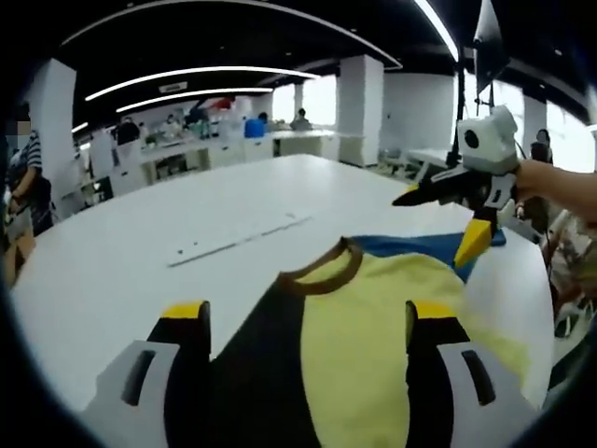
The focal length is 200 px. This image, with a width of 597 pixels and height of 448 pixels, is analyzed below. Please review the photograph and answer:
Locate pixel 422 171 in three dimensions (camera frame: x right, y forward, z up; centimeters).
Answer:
(121.4, 179.2, 51.1)

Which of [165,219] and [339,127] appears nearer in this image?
[165,219]

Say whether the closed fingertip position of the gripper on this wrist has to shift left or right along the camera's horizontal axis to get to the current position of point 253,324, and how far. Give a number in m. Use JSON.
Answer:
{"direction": "left", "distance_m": 0.055}

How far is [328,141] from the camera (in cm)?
285.5

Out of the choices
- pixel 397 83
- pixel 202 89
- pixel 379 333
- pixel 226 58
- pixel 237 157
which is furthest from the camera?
pixel 202 89

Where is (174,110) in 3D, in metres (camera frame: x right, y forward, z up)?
(-3.947, 4.276, 3.264)

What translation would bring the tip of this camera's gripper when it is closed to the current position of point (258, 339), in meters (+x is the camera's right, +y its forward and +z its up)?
(-0.046, 0.046, -0.071)

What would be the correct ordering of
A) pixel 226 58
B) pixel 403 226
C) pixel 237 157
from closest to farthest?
pixel 403 226, pixel 237 157, pixel 226 58

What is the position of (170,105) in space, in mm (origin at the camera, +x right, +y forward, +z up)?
(-4083, 4129, 3400)

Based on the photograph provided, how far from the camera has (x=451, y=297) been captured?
0.202 m

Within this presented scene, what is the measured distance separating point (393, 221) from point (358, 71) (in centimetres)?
434.7

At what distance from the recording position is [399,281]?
0.241 m

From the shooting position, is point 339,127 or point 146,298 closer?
point 146,298

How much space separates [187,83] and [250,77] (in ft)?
6.703

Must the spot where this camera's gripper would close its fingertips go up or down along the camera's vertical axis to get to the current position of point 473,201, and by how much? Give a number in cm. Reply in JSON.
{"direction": "up", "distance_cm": 7.5}

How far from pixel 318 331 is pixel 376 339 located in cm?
6.2

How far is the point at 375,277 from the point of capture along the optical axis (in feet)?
0.822

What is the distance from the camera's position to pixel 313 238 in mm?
341

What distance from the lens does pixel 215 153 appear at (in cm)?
192.1

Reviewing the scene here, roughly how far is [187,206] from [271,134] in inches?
101.13

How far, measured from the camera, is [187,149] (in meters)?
1.794

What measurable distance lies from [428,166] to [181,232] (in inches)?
83.83

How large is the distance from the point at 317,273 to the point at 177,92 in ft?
22.102

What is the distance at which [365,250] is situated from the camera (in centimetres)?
30.0

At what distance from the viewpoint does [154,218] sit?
389mm

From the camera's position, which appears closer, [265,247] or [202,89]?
[265,247]

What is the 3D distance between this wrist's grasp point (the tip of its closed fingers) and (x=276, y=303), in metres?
0.106
